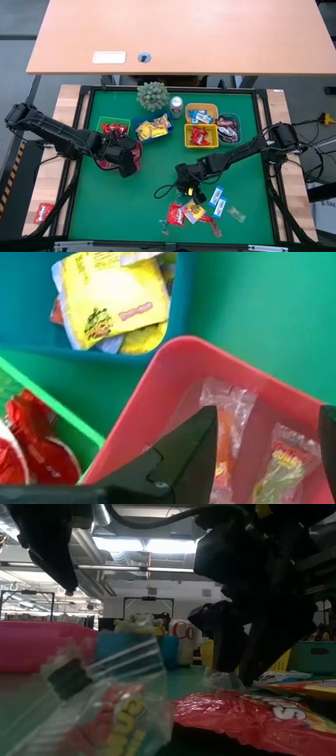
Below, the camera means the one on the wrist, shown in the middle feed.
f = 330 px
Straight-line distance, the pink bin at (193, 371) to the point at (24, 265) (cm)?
It's about 14.4 cm.
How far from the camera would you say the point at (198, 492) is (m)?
The depth is 0.077 m.
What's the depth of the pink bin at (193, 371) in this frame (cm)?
The pink bin at (193, 371) sits about 21.9 cm away.
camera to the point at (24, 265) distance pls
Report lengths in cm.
25.0 cm or so.
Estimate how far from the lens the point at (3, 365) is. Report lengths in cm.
Roughly 21.8 cm.
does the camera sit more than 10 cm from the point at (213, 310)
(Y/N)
Y
